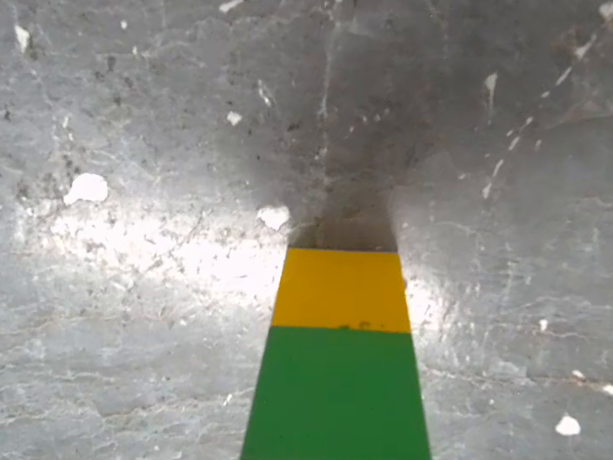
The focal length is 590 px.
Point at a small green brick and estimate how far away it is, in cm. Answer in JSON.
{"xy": [340, 404], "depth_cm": 11.0}
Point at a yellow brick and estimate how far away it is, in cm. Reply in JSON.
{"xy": [340, 288], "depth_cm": 14.4}
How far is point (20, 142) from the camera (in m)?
0.15
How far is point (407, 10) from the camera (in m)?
0.14
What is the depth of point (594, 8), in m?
0.14
